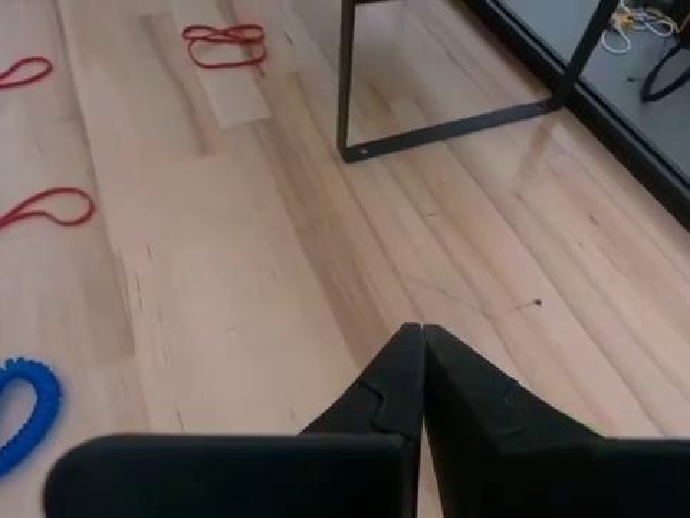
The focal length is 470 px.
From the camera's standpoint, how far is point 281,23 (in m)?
0.46

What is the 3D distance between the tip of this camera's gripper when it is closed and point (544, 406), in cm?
4.4

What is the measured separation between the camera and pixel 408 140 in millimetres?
373

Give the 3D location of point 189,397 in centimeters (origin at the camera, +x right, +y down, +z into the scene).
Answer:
(-8.3, 7.4, 25.7)

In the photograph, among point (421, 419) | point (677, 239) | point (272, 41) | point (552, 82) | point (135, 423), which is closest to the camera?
point (421, 419)

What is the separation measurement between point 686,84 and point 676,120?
0.882ft

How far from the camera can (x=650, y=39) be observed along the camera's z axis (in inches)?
77.67

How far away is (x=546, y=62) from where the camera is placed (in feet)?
1.36

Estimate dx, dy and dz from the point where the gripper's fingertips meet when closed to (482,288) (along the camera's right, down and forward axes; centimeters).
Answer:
(7.1, 0.0, 19.2)

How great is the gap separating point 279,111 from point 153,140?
0.324ft

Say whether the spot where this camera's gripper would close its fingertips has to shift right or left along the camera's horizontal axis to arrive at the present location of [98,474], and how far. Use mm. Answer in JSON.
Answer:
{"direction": "left", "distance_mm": 38}

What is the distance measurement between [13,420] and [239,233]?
15.5 centimetres

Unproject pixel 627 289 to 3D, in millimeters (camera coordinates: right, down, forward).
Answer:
(194, 21, 303)

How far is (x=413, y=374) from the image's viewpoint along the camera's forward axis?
0.251 ft

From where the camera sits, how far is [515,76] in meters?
0.43

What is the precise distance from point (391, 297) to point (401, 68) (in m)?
0.24

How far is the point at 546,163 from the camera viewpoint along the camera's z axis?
14.46 inches

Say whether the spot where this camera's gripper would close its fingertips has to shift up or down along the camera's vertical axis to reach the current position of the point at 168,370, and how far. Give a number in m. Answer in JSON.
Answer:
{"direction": "down", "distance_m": 0.042}

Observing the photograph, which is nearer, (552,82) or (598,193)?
(598,193)

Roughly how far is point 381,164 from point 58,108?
0.25m

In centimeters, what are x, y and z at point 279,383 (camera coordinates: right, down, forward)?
(-3.5, 6.9, 26.2)

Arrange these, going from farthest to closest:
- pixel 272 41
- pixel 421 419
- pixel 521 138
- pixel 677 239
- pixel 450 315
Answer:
pixel 272 41 > pixel 521 138 > pixel 677 239 > pixel 450 315 > pixel 421 419

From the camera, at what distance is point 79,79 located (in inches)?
15.64

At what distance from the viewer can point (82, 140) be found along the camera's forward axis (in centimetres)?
35.9

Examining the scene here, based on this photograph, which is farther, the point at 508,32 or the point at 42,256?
the point at 508,32

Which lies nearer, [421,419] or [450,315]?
[421,419]

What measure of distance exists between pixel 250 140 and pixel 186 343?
6.65 inches
